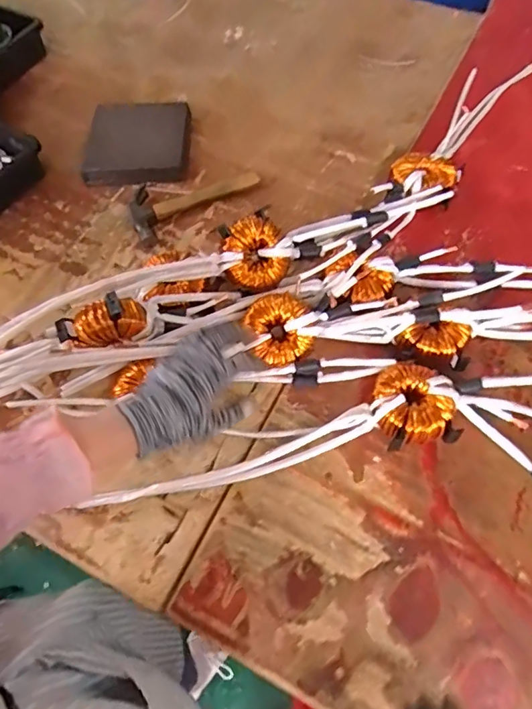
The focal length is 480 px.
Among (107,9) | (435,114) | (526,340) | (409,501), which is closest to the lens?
(409,501)

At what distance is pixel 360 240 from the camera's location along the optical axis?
64.1cm

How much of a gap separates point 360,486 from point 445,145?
0.55 meters

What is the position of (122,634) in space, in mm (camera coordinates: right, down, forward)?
(-169, 328, 562)

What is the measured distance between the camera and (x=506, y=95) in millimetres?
821

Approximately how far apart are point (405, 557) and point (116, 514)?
0.32m

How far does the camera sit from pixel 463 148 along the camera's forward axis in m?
0.76

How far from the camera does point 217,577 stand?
50.9 cm

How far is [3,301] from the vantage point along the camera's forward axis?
0.66 metres

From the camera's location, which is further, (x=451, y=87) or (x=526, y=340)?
(x=451, y=87)

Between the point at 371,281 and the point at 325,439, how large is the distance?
8.47 inches

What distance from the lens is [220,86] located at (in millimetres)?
854

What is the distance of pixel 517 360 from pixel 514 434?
0.11 metres

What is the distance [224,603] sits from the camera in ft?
1.63

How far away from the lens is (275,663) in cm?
47.2

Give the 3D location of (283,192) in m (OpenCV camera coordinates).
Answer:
(0.028, -0.253, 0.750)

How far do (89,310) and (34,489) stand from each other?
25.3 cm

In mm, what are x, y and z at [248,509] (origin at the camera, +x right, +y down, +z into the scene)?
(-19, 175, 539)

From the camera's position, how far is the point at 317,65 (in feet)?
3.13

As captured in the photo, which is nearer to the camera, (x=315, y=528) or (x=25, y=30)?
(x=315, y=528)

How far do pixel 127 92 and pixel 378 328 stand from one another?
74.6 cm

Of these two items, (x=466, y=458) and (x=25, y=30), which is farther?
(x=25, y=30)

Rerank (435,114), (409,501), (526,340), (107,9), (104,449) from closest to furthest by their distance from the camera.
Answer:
(104,449)
(409,501)
(526,340)
(435,114)
(107,9)
